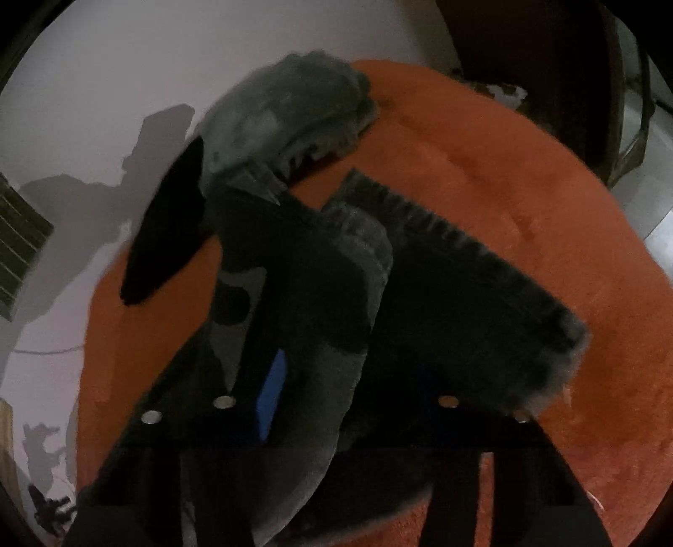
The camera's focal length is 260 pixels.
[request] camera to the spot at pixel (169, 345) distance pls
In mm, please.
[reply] 288 mm.
